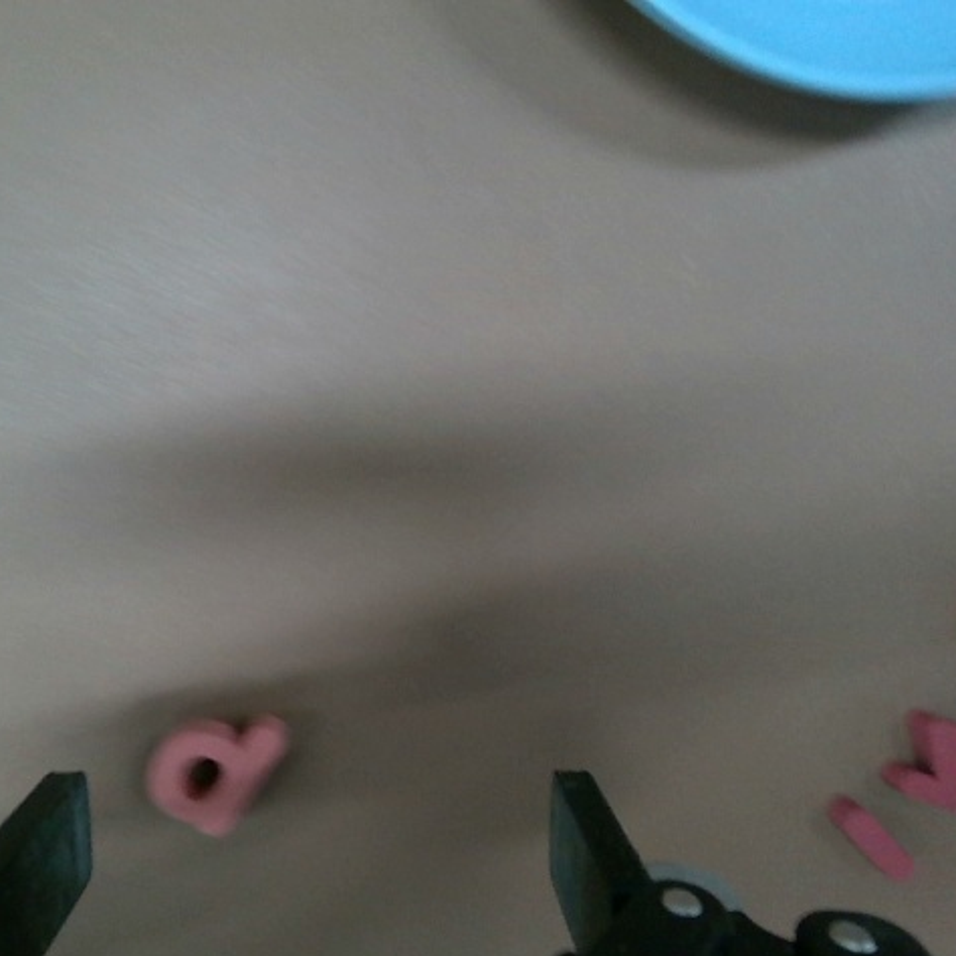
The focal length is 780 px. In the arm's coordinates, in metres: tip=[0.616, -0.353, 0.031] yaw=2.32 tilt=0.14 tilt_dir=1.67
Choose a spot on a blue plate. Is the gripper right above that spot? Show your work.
Blue plate: at (846, 49)
Where the gripper would land: (315, 707)
Gap right in the picture ~ 0.133 m
Gap up in the picture ~ 0.160 m
Picture right, in the arm's axes = (cos(yaw), sin(yaw)) = (cos(2.32), sin(2.32)) = (-0.681, 0.732)
Picture up, in the arm's axes = (-sin(yaw), cos(yaw)) = (-0.732, -0.681)
Move = gap right * picture right + gap up * picture up = 0.133 * (-0.681, 0.732) + 0.160 * (-0.732, -0.681) = (-0.208, -0.012) m
Target = tip + move = (0.616, -0.353) + (-0.208, -0.012) = (0.408, -0.365) m
Length of the move = sqrt((-0.208)**2 + (-0.012)**2) = 0.208 m
Lined up (within 0.02 m)? 0.208 >= 0.02, so no
